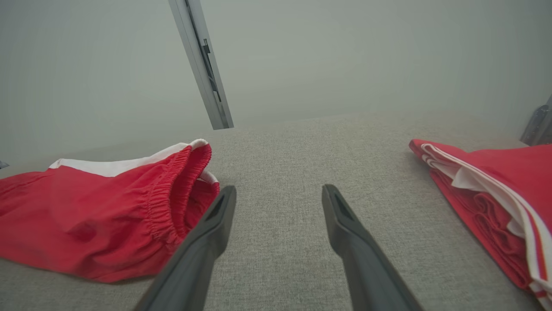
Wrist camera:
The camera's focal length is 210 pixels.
the depth at the spot at (84, 296)? (in millimeters) A rough figure will do. Leave out the unit.
158
How far is the spot at (477, 73) to the spot at (84, 296)? (in millimeters) A rough figure will do. Leave out the unit.
895
What's the camera's distance to the spot at (477, 73)? (in millimeters) A rough figure will do. Leave out the unit.
561
If I'm looking through this camera, how far away is the spot at (243, 198)? (in millimeters) A rough figure will do. Leave out the unit.
220
Between the spot at (237, 129) and the spot at (475, 232), what's closest to the camera?
spot at (475, 232)
